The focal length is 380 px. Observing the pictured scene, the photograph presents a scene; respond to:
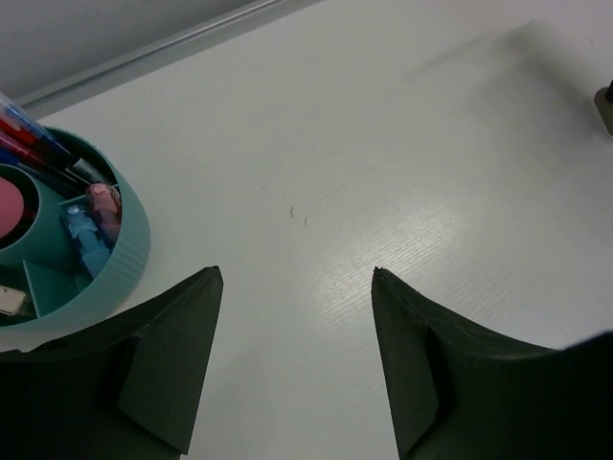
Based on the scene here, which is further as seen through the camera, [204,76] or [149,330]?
[204,76]

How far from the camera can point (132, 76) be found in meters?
0.422

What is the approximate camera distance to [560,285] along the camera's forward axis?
1.289ft

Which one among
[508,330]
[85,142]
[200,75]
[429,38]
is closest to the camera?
[85,142]

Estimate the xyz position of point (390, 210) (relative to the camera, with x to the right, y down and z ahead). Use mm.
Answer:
(84, -21, 395)

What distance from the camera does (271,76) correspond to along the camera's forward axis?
42.5 cm

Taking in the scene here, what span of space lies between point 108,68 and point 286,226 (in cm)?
27.8

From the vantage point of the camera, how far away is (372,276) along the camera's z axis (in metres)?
0.372

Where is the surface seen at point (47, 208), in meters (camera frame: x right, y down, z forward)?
(-0.170, -0.014, 0.241)

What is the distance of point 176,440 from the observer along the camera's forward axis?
103mm

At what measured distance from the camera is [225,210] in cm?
37.4

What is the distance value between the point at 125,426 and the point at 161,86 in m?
0.404

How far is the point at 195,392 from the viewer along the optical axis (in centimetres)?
12.1

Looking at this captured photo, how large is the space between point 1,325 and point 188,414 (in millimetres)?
237

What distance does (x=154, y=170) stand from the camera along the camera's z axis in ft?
1.241

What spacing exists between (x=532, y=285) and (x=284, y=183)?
27.9cm

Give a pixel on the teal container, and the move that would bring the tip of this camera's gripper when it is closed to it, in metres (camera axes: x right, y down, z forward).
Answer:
(135, 244), offset (-0.128, -0.007, 0.140)

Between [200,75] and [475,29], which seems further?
[475,29]
